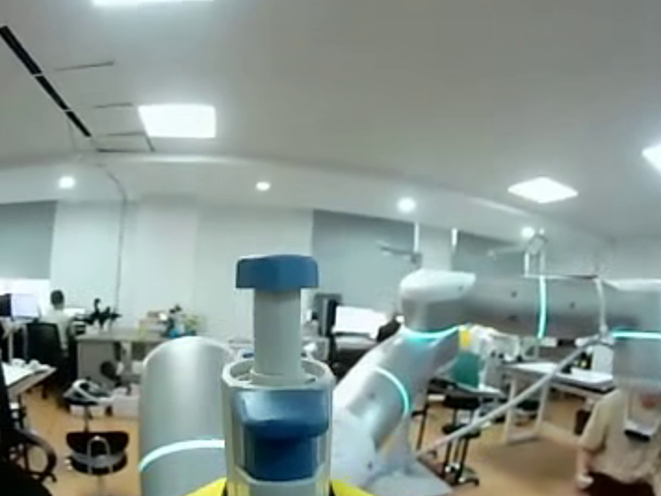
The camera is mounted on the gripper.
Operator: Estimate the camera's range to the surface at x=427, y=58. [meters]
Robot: 2.080m
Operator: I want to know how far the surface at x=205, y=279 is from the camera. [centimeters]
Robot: 504.7cm
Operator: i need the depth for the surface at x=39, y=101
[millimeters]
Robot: 2180mm
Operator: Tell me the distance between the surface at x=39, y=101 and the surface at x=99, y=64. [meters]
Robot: 0.727m
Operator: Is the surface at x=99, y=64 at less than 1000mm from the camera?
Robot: no
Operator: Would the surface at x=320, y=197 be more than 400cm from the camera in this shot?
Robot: yes
